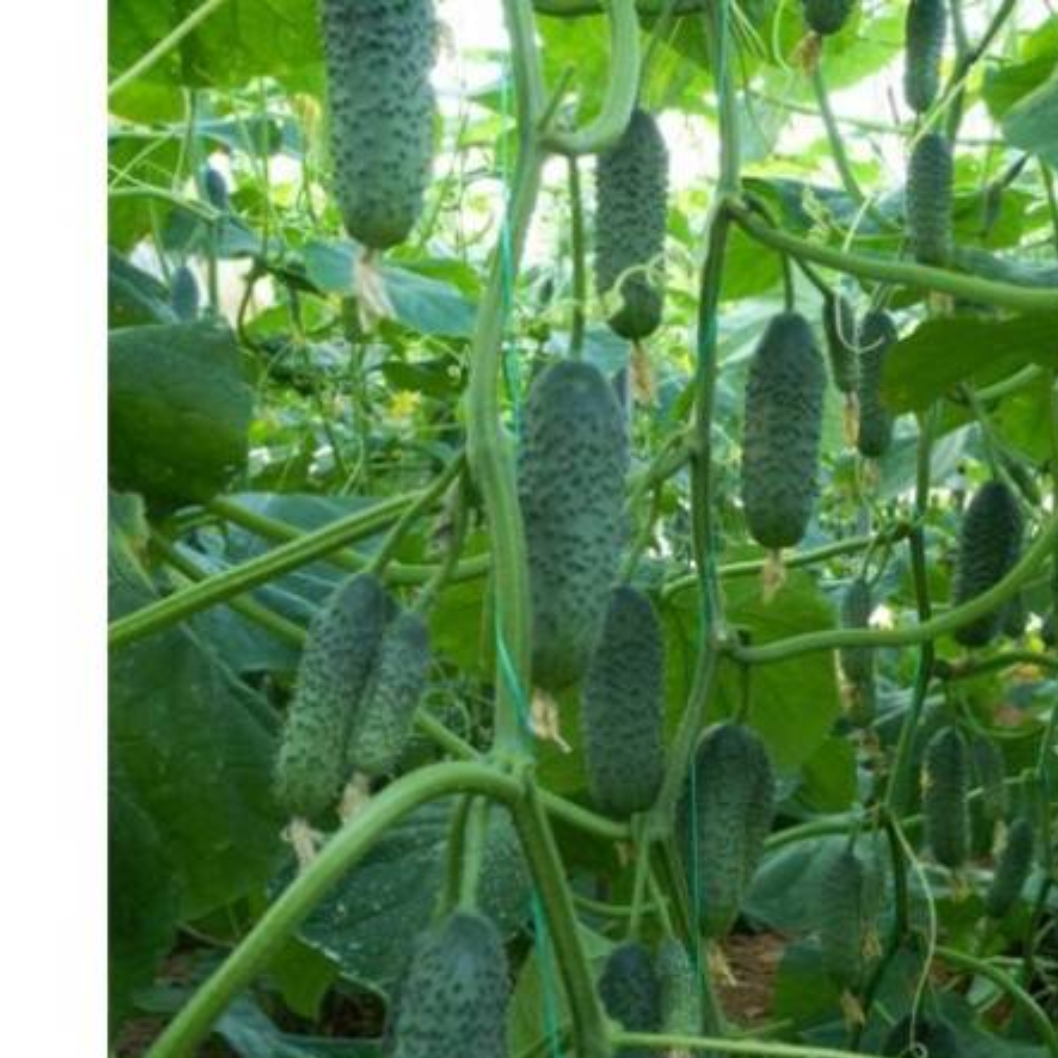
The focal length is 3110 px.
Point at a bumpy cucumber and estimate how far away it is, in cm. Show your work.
Location: (571, 514)
Endpoints: (562, 686), (576, 364)
Size in pixels = sqrt((576 - 562)^2 + (686 - 364)^2) = 322 px
True size: about 10.0 cm
Distance from the camera = focal length * true size / size in pixels = 3110 * 10.0 / 322 = 96.6 cm
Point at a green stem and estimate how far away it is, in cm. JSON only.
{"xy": [970, 283], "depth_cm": 114.0}
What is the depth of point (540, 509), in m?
0.967
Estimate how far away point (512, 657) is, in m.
0.933
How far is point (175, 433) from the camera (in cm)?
120.4
